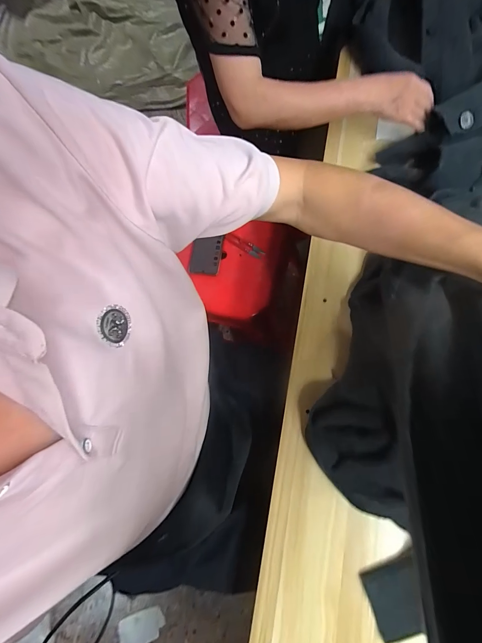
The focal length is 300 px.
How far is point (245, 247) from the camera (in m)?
0.772
